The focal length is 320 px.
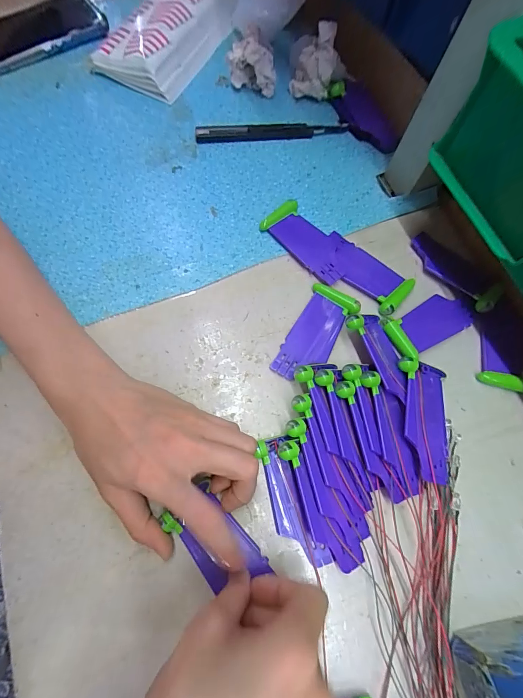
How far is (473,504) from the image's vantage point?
0.238 meters

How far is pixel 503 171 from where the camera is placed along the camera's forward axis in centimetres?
25.6

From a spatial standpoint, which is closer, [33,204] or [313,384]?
[313,384]

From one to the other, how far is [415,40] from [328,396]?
1.168 ft

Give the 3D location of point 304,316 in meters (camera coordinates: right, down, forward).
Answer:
(0.037, -0.027, 0.284)

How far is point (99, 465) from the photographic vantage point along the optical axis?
0.640 feet

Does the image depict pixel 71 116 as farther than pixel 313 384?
Yes

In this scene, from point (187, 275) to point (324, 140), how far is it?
0.216 metres

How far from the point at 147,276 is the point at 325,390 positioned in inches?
7.15

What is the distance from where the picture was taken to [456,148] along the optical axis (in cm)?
25.4

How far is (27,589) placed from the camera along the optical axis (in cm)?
19.7

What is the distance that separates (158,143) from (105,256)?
14.3 cm

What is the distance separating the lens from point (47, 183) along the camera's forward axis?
0.312 m

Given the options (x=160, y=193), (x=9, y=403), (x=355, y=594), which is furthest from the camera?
(x=160, y=193)

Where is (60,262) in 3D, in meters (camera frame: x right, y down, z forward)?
(-0.177, -0.075, 0.282)

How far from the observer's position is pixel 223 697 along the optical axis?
120 millimetres

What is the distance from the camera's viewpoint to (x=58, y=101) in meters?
0.353

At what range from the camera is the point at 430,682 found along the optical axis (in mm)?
196

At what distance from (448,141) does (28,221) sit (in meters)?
0.357

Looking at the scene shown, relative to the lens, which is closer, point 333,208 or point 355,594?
point 355,594

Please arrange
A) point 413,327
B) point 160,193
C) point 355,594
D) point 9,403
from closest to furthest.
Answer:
point 355,594, point 9,403, point 413,327, point 160,193

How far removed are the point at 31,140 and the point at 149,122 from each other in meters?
0.118

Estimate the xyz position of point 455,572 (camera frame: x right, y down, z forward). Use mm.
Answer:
(135, 156, 221)
